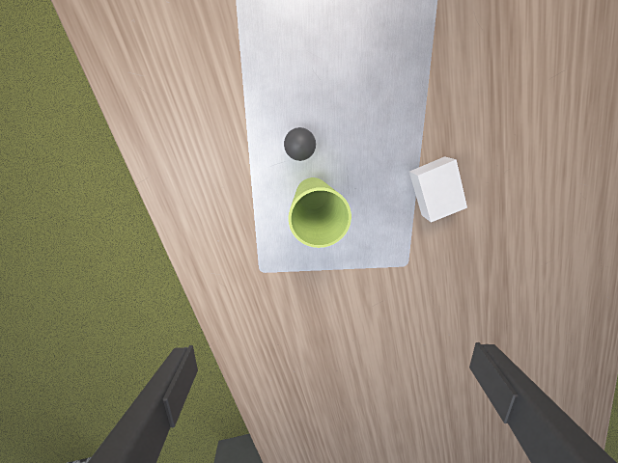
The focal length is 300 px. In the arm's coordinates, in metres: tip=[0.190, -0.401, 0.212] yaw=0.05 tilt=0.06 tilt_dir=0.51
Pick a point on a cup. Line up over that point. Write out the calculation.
Cup: at (319, 214)
Where the gripper would land: (302, 187)
Error right in the image ≈ 0.020 m
Error up in the image ≈ -0.032 m
Image right, in the arm's axes = (cos(yaw), sin(yaw)) = (cos(0.05), sin(0.05)) = (0.999, 0.050)
Image up, in the arm's axes = (-sin(yaw), cos(yaw)) = (-0.050, 0.999)
Move = error right * image right + error up * image up = 0.020 * (0.999, 0.050) + (-0.032) * (-0.050, 0.999) = (0.022, -0.031) m
Goal = tip + move = (0.190, -0.401) + (0.022, -0.031) = (0.212, -0.432) m
Length of the move = sqrt(0.022^2 + (-0.031)^2) = 0.038 m
Lined up before moving (within 0.02 m)? 0.038 >= 0.02, so no
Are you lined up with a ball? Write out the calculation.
Ball: at (299, 144)
Where the gripper would land: (302, 187)
Error right in the image ≈ -0.004 m
Error up in the image ≈ 0.059 m
Image right, in the arm's axes = (cos(yaw), sin(yaw)) = (cos(0.05), sin(0.05)) = (0.999, 0.050)
Image up, in the arm's axes = (-sin(yaw), cos(yaw)) = (-0.050, 0.999)
Move = error right * image right + error up * image up = -0.004 * (0.999, 0.050) + 0.059 * (-0.050, 0.999) = (-0.007, 0.059) m
Goal = tip + move = (0.190, -0.401) + (-0.007, 0.059) = (0.183, -0.342) m
Length of the move = sqrt((-0.007)^2 + 0.059^2) = 0.059 m
Lined up (within 0.02 m)? 0.059 >= 0.02, so no
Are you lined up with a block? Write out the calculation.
Block: at (438, 188)
Where the gripper would land: (302, 187)
Error right in the image ≈ 0.176 m
Error up in the image ≈ 0.000 m
Image right, in the arm's axes = (cos(yaw), sin(yaw)) = (cos(0.05), sin(0.05)) = (0.999, 0.050)
Image up, in the arm's axes = (-sin(yaw), cos(yaw)) = (-0.050, 0.999)
Move = error right * image right + error up * image up = 0.176 * (0.999, 0.050) + 0.000 * (-0.050, 0.999) = (0.176, 0.009) m
Goal = tip + move = (0.190, -0.401) + (0.176, 0.009) = (0.366, -0.392) m
Length of the move = sqrt(0.176^2 + 0.009^2) = 0.176 m
Lined up (within 0.02 m)? 0.176 >= 0.02, so no
